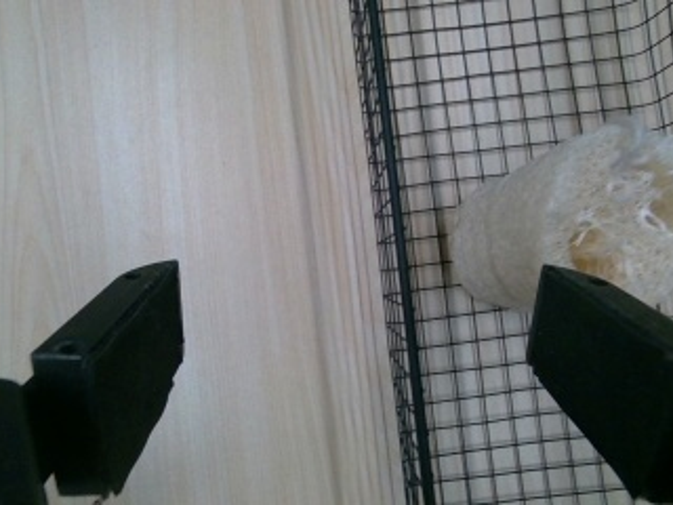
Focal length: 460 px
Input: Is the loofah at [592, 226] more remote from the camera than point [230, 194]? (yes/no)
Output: No.
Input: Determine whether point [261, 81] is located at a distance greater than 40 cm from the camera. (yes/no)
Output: No.
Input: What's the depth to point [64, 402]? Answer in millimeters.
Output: About 61 mm.
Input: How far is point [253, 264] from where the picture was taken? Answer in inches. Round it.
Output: About 9 in.
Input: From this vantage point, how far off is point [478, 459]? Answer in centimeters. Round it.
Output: About 22 cm.
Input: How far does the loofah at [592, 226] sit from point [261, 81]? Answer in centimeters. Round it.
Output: About 16 cm.
